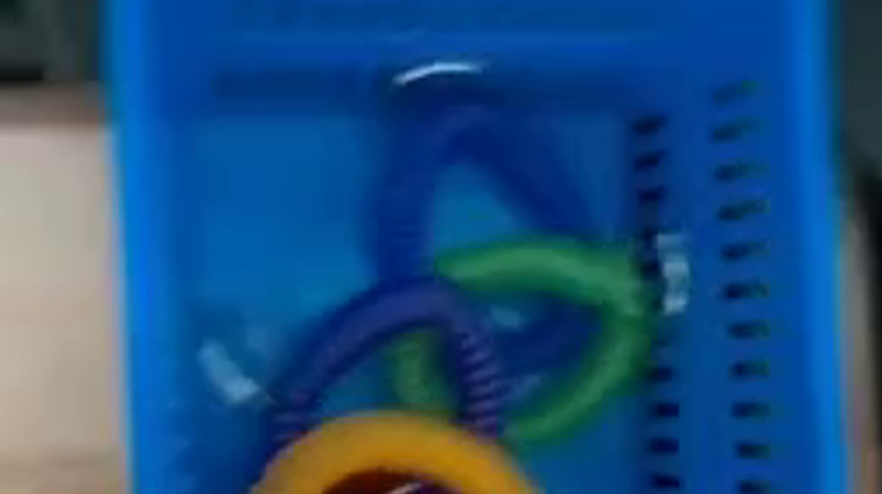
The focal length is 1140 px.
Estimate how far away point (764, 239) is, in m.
0.194
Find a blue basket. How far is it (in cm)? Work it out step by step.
Location: (775, 299)
Edge pixels: (127, 447), (840, 416)
Size in pixels = sqrt((840 - 127)**2 + (447 - 416)**2) = 714 px
Real size ~ 11.4 cm
Depth = focal length * real size / size in pixels = 1140 * 11.4 / 714 = 18.2 cm
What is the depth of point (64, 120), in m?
0.221
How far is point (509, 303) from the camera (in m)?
0.225
